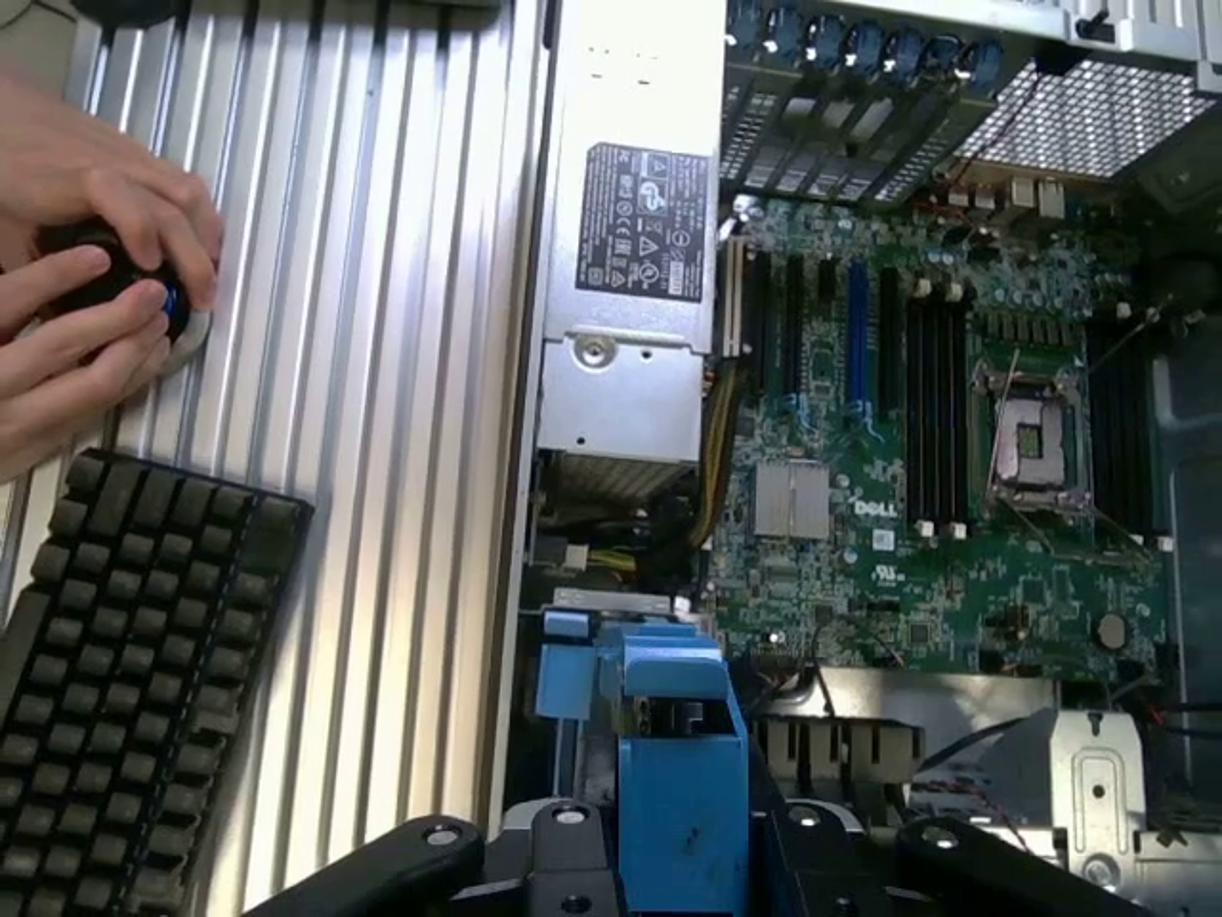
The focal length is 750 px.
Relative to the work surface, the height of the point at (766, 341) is 0.023 metres.
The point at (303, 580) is 0.000 metres above the work surface.
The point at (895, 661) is 0.030 metres above the work surface.
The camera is 0.445 metres above the work surface.
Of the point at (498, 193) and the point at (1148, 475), the point at (1148, 475) is higher.
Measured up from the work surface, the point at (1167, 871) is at 0.100 metres.
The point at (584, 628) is 0.161 metres above the work surface.
